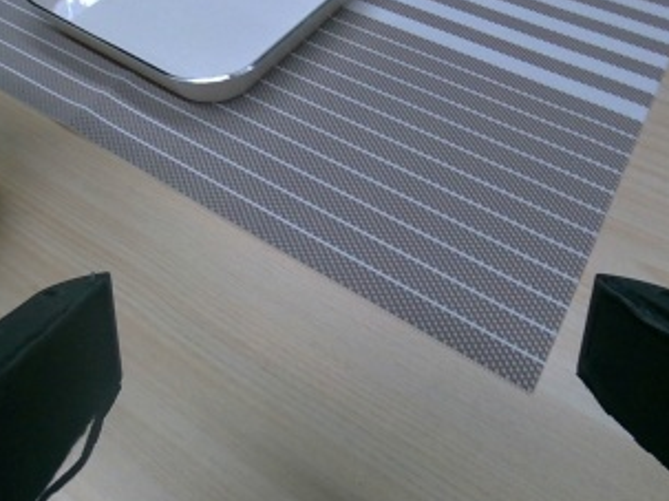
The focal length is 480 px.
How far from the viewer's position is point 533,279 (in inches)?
7.45

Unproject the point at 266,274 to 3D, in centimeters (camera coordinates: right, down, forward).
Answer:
(-2.7, 0.9, 18.5)

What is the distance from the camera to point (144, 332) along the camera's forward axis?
171mm

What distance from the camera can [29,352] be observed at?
6.0cm

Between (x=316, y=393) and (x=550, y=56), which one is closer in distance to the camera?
(x=316, y=393)

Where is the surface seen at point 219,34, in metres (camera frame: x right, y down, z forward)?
(-0.062, -0.117, 0.256)

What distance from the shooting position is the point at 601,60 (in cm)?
25.9

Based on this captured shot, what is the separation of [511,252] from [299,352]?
0.306 ft

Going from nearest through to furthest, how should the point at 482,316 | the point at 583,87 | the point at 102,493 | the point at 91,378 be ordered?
the point at 91,378
the point at 102,493
the point at 482,316
the point at 583,87

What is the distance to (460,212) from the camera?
20.4 cm

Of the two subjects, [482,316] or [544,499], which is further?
[482,316]

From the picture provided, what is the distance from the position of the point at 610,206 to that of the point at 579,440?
0.102 meters

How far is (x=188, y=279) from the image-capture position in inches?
7.17

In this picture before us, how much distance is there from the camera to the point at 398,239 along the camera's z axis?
196 mm

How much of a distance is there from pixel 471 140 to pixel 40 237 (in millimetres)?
192

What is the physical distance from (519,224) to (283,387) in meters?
0.117

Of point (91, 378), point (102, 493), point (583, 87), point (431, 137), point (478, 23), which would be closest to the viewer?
point (91, 378)

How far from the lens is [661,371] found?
0.073m

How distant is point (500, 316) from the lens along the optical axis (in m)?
0.181

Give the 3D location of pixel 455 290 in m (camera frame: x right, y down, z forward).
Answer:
(0.046, 0.015, 0.185)

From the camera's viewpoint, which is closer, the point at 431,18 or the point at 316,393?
the point at 316,393

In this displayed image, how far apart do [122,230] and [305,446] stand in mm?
112

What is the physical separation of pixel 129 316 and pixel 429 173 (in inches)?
5.41
